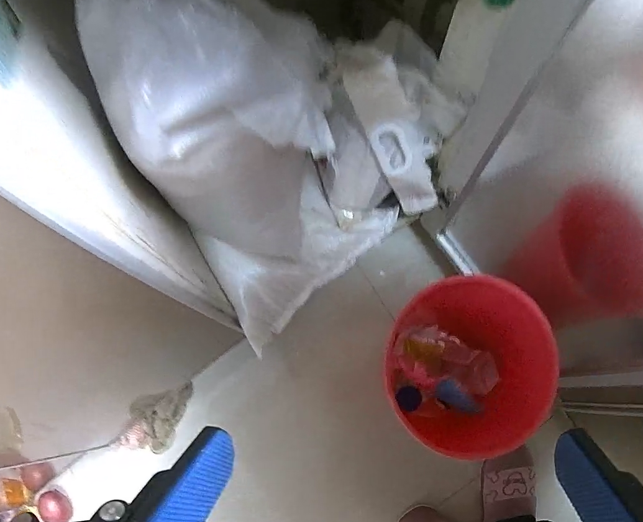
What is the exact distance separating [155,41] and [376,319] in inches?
22.33

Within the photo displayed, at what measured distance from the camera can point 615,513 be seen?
0.161ft

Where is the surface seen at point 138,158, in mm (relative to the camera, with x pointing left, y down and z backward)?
(158, -91, -291)

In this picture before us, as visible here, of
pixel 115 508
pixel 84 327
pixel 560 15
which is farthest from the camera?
pixel 84 327

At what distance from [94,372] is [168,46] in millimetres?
325

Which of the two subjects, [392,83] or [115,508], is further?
[392,83]

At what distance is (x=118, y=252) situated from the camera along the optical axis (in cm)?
24.9

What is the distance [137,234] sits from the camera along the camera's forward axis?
0.954ft

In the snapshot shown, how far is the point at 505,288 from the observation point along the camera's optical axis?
42.8 centimetres

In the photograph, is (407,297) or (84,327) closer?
(84,327)

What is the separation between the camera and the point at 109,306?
0.934ft

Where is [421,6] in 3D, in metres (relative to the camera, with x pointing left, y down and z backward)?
(-0.093, -0.289, -0.343)

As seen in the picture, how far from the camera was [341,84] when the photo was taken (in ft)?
1.276

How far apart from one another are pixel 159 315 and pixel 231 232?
0.467 ft

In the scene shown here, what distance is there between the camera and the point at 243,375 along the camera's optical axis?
656 mm

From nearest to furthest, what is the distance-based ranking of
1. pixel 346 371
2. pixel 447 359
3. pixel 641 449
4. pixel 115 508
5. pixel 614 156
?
pixel 115 508 < pixel 614 156 < pixel 641 449 < pixel 447 359 < pixel 346 371

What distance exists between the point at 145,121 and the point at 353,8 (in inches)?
10.48

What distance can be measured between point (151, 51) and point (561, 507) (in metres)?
0.889

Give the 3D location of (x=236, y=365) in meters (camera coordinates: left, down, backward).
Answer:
(0.159, 0.185, -0.662)

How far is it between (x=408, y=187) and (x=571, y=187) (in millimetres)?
242

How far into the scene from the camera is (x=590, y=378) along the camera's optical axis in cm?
40.3

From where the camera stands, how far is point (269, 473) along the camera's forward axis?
59.7cm

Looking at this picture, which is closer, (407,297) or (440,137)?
(440,137)
